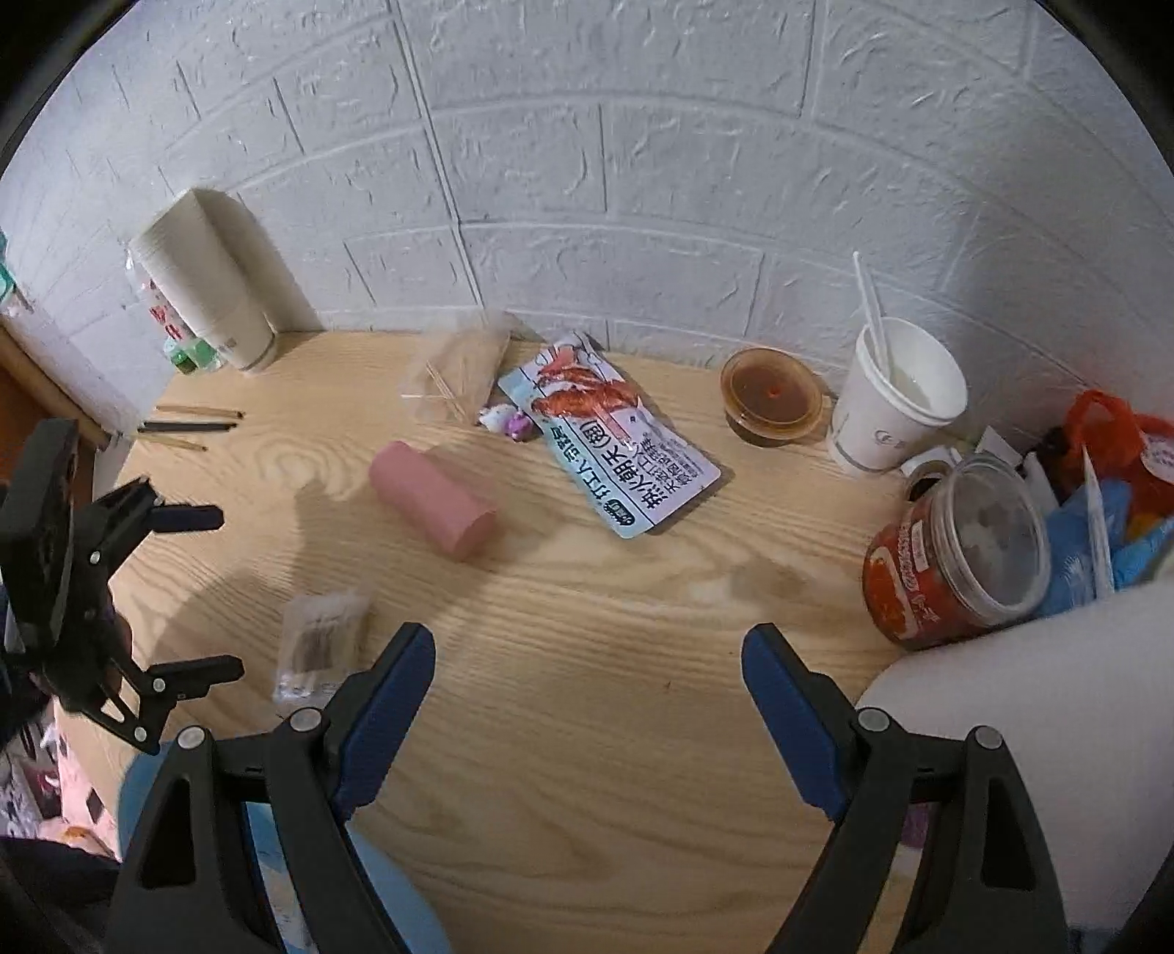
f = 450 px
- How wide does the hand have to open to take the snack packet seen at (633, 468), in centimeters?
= 6.6
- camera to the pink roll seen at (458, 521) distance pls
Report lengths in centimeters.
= 24.1
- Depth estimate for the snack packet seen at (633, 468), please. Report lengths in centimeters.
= 27.2
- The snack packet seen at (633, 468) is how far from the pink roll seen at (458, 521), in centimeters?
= 10.7
